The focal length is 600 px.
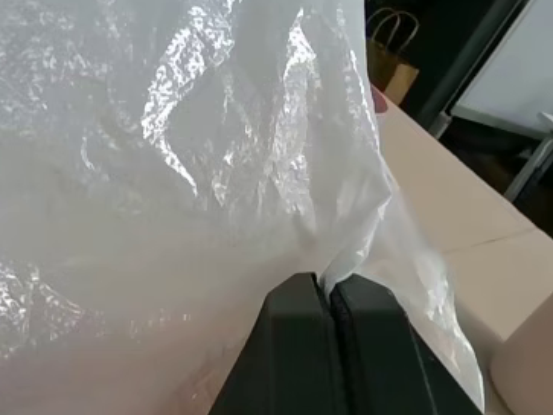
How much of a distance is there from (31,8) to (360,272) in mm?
75

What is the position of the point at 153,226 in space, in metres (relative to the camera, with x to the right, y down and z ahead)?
(-0.022, 0.004, 0.109)

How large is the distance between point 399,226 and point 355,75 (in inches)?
1.21

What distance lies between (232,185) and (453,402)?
0.196 ft

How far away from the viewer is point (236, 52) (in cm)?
11.7

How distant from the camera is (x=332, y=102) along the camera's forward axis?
0.116 meters

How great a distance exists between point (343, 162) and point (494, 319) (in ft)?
1.172

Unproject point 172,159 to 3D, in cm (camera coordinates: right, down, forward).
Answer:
(-1.9, -0.9, 11.2)

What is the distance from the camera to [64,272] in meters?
0.103

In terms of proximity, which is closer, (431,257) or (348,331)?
(348,331)

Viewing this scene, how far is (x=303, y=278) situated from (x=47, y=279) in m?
0.044

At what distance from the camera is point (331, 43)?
11.9 centimetres

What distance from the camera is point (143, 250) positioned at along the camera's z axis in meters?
0.107

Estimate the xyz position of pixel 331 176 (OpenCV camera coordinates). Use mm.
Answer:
(10, -6, 112)

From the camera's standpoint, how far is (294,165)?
0.372 ft

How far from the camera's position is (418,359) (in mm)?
69

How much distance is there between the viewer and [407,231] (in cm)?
11.0

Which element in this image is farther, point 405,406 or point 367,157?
point 367,157

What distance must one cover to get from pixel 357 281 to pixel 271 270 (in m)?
0.020

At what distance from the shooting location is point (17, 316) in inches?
3.85

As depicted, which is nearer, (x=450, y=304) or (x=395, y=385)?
(x=395, y=385)
